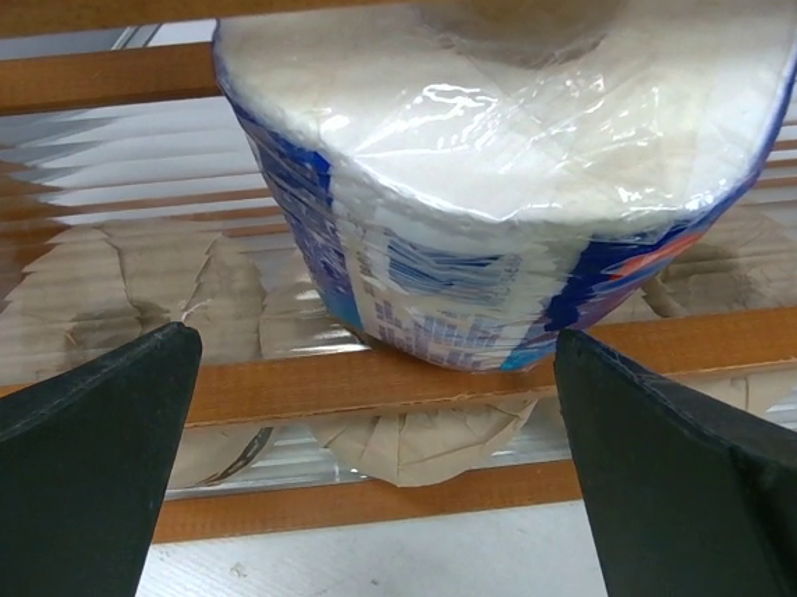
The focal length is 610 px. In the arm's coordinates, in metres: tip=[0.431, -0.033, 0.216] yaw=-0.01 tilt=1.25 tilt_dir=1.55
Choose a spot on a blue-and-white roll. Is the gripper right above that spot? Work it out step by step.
Blue-and-white roll: at (517, 166)
Going straight down, the gripper lands at: (375, 372)
Offset right in the picture ≈ 0.023 m
Offset up in the picture ≈ 0.010 m
Picture right, in the arm's axes = (cos(yaw), sin(yaw)) = (cos(-0.01), sin(-0.01)) = (1.000, -0.010)
Picture up, in the arm's axes = (-sin(yaw), cos(yaw)) = (0.010, 1.000)
Move = offset right × picture right + offset up × picture up = 0.023 × (1.000, -0.010) + 0.010 × (0.010, 1.000) = (0.023, 0.010) m
Goal = tip + move = (0.431, -0.033) + (0.023, 0.010) = (0.454, -0.023) m
Length of the move = √(0.023² + 0.010²) = 0.025 m
Lined up (within 0.02 m)? 0.025 ≥ 0.02, so no
